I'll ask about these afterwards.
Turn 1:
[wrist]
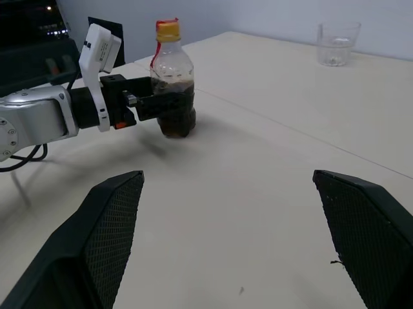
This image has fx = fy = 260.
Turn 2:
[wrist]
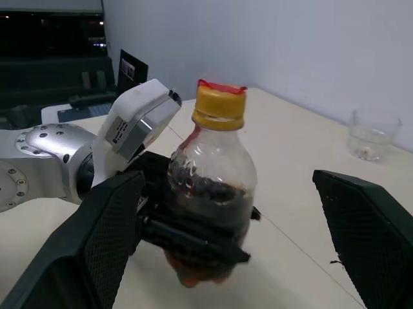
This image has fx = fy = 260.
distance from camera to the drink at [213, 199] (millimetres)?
About 148mm.
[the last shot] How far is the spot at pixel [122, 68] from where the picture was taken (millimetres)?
About 929mm.
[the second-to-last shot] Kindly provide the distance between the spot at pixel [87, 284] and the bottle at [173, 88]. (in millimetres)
About 274mm.
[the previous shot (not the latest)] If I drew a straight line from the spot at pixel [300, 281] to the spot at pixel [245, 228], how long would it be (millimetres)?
About 61mm.
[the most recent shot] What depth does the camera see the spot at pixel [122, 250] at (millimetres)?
About 79mm.
